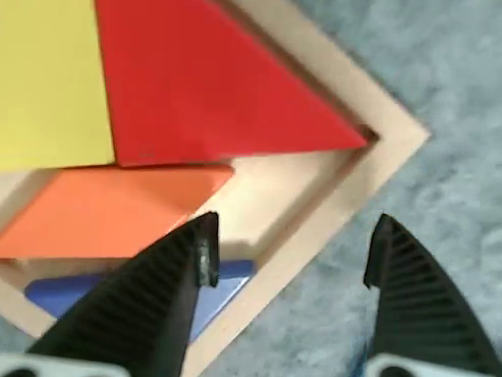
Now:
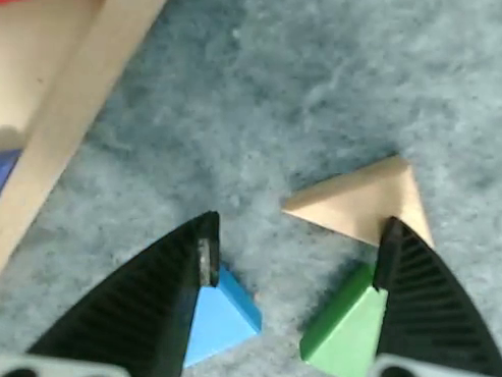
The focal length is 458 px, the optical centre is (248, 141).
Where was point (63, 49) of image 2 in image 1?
[308, 185]
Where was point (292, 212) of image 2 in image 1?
hidden
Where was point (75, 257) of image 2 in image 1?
[263, 355]
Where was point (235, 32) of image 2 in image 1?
[442, 186]
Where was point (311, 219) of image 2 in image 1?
hidden
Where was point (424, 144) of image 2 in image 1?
out of view
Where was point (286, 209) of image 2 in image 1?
hidden
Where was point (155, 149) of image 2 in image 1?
[356, 268]
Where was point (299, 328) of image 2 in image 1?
out of view
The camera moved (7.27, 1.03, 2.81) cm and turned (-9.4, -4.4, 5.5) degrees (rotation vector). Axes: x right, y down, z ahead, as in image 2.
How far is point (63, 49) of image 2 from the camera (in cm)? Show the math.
In image 1: (308, 185)
Lens distortion: small
Without the rotation = (308, 185) rotated by (9.4, 4.4, -5.5) degrees = (345, 102)
Parallax in x = 345 - 63 = 282 px
Pixels from centre = 345 - 248 = 97 px
Depth = (focal length · move right - pixels from centre · move ahead) / parallax = (458 · 7.27 - 97 · 2.81) / 282 = (3329.66 - 272.57) / 282 = 3057.09 / 282 = 10.8 cm
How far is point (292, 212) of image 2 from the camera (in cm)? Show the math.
In image 1: hidden, so can't triangulate
Depth ≈ 11.8 cm
